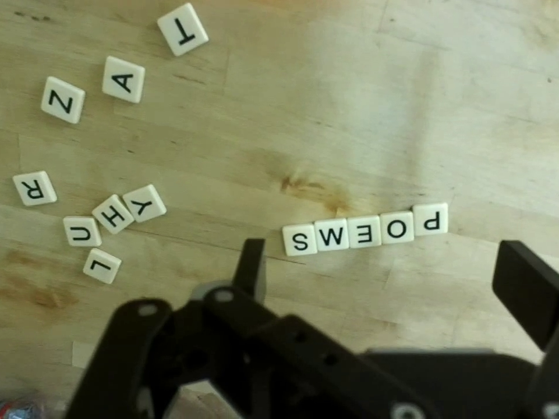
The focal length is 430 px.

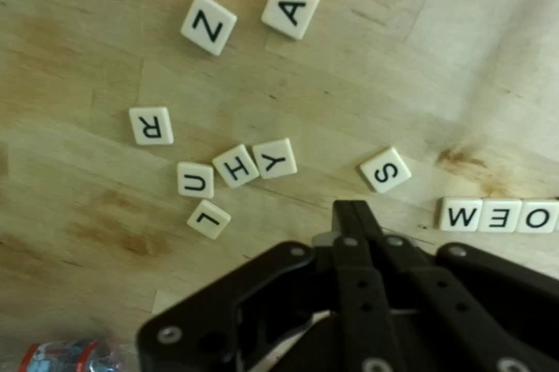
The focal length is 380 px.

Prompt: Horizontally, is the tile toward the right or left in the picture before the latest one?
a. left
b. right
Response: a

